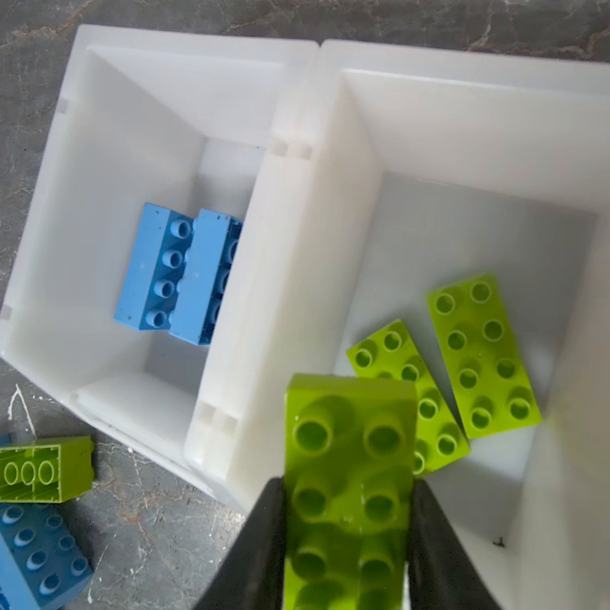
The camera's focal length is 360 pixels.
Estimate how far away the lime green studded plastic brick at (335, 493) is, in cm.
8.5
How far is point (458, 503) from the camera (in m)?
0.163
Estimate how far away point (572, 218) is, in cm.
15.8
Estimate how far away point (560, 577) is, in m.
0.102
